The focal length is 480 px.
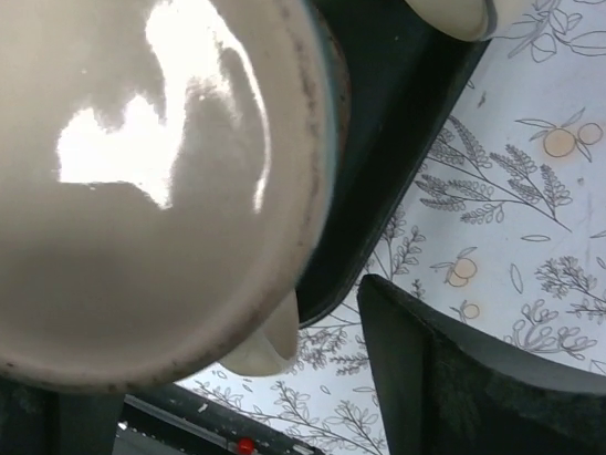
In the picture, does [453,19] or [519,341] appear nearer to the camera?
[453,19]

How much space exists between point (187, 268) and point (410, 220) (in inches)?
6.10

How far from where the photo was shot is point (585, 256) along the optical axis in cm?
20.6

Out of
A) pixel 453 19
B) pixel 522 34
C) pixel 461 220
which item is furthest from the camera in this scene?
pixel 461 220

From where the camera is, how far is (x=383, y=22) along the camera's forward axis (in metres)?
0.18

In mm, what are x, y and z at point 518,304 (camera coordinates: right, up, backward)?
(91, -33, -214)

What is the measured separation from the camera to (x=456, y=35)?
0.14 meters

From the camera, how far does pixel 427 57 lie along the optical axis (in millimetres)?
180

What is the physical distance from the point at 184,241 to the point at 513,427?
0.05 m

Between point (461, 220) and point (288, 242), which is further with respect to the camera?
point (461, 220)

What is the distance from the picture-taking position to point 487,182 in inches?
7.82

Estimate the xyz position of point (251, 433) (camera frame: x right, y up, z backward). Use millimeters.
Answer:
(-28, -108, -250)

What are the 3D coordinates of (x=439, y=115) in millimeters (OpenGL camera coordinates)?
(46, 38, -169)

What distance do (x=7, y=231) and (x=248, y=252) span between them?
3.4cm

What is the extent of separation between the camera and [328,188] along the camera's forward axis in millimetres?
61

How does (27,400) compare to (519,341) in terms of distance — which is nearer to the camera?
(27,400)

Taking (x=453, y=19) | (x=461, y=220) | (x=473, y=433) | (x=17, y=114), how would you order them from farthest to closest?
(x=461, y=220) > (x=453, y=19) > (x=473, y=433) > (x=17, y=114)

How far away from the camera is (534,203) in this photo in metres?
0.20

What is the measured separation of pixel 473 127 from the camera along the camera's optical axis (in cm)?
19.3

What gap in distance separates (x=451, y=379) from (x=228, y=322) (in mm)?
44

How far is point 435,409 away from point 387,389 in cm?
3.2

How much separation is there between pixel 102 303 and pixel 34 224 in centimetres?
1.4

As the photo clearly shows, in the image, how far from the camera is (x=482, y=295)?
213 mm
